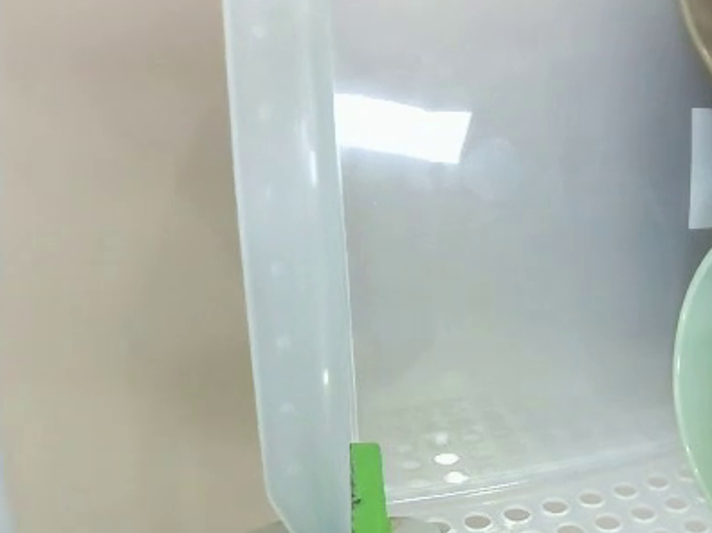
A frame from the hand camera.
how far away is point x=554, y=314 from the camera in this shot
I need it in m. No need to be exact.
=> 0.21 meters
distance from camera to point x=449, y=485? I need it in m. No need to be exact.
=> 0.22 meters
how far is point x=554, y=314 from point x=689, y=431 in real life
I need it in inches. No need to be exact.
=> 2 inches
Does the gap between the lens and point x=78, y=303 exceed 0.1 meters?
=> yes
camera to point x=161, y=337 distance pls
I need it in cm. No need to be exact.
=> 24 centimeters
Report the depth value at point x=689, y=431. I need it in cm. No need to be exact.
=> 17 centimeters
